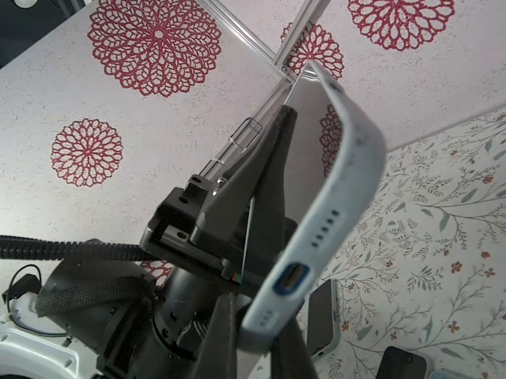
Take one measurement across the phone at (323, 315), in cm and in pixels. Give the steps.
Actual size ≈ 14.0 cm
Edges: (323, 284), (323, 355)
Size in pixels = 355 - 284 = 71 px
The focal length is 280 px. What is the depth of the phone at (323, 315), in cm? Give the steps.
Depth = focal length * actual size / size in pixels = 280 * 14.0 / 71 = 55.2 cm
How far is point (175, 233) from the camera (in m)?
0.168
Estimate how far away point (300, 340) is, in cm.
7.2
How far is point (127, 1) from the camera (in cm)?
85.3
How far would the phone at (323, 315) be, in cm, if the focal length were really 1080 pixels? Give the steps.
Depth = focal length * actual size / size in pixels = 1080 * 14.0 / 71 = 213.0 cm
